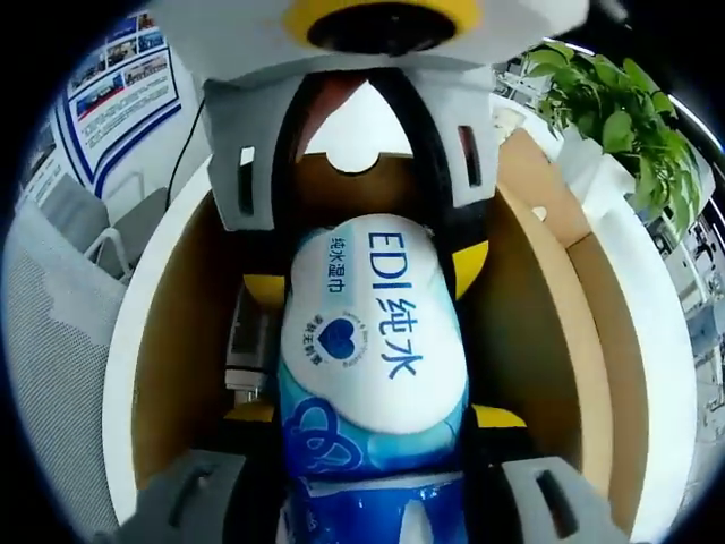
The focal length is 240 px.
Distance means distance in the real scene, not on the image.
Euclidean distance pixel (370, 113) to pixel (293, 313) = 45 cm.
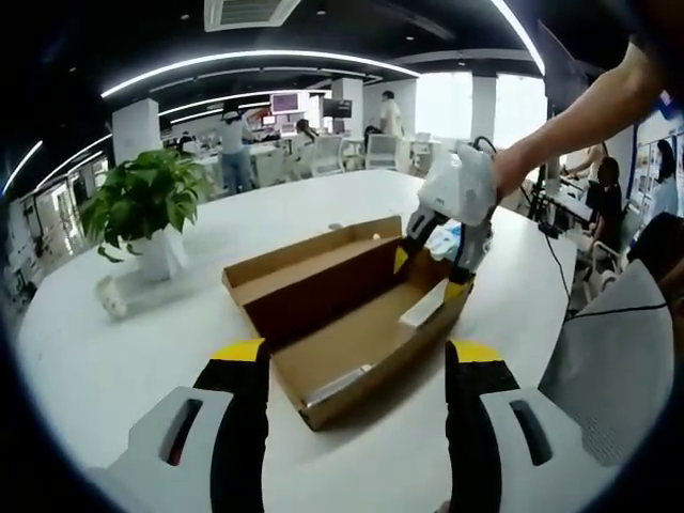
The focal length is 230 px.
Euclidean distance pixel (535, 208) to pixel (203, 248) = 144 cm.
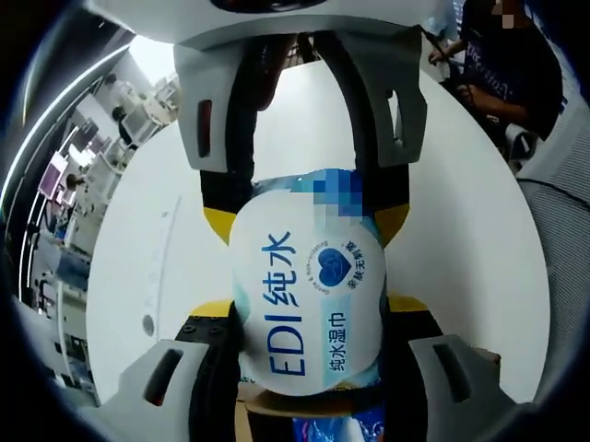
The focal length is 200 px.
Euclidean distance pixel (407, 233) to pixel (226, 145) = 18 cm.
